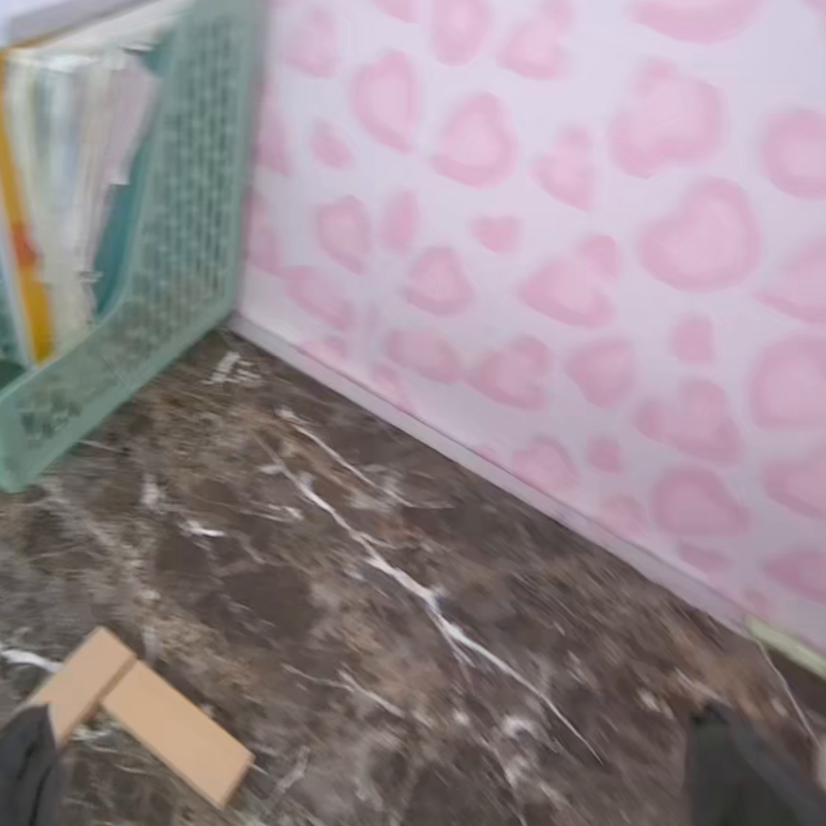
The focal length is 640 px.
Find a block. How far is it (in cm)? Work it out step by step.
Location: (144, 703)
Edges: (117, 682), (239, 783)
Span in the image = √((239 - 117)² + (783 - 682)²) = 158 px
Actual span ≈ 9.0 cm
Distance from the camera = focal length × actual span / span in the image = 640 × 9.0 / 158 = 36.5 cm
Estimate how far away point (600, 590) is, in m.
0.510
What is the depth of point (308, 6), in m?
0.444
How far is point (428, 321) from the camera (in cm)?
54.5
